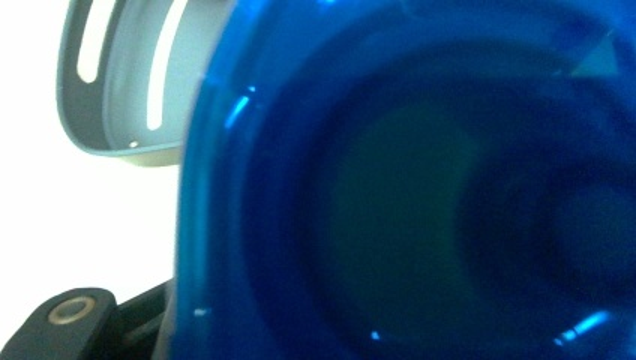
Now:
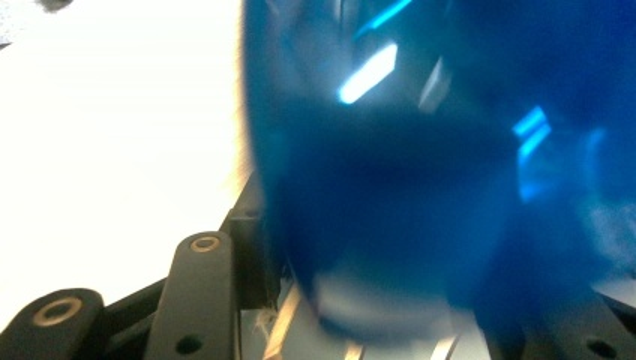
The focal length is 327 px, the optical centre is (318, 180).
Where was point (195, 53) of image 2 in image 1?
out of view
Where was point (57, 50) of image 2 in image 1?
out of view
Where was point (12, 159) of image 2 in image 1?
out of view
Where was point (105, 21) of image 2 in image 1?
out of view
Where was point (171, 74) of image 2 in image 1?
out of view
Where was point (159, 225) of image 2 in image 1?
[31, 46]
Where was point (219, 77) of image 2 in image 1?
out of view
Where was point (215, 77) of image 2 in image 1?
out of view
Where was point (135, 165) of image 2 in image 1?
out of view
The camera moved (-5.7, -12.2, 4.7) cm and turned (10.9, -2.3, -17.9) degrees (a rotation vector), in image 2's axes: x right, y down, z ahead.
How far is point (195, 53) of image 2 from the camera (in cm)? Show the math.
Match in image 1: out of view, so can't triangulate
Depth ≈ 21.7 cm
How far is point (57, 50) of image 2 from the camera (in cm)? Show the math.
Match in image 1: out of view, so can't triangulate
Depth ≈ 21.7 cm
